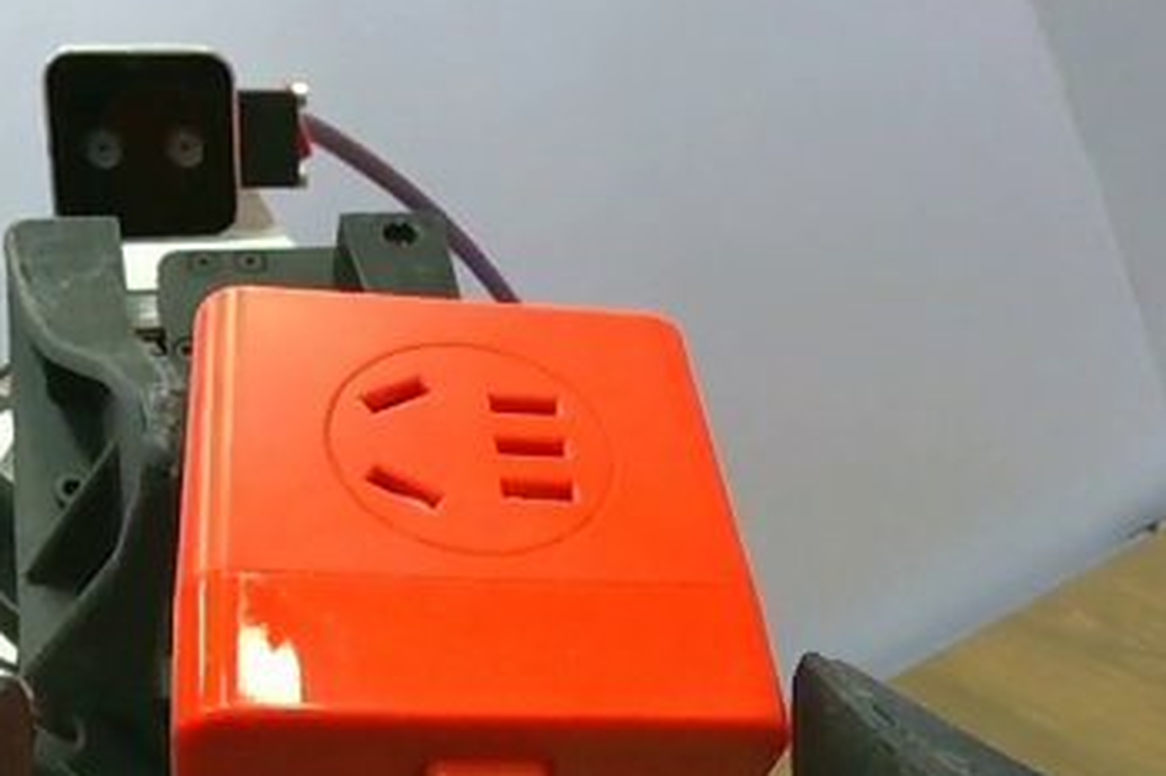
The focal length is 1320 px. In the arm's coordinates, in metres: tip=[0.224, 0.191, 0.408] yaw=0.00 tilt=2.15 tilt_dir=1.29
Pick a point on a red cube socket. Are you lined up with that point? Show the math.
Red cube socket: pixel (481, 714)
Spot straight below the gripper: (406, 695)
Error right in the image: about 0.011 m
Error up in the image: about -0.027 m
Image right, in the arm's axes = (cos(yaw), sin(yaw)) = (cos(0.00), sin(0.00)) = (1.000, 0.000)
Image up, in the arm's axes = (-sin(yaw), cos(yaw)) = (0.000, 1.000)
Move = error right * image right + error up * image up = 0.011 * (1.000, 0.000) + (-0.027) * (0.000, 1.000) = (0.011, -0.027) m
Target = tip + move = (0.224, 0.191) + (0.011, -0.027) = (0.235, 0.164) m
Distance to move = sqrt(0.011^2 + (-0.027)^2) = 0.029 m
Lined up (within 0.02 m)? 0.029 >= 0.02, so no
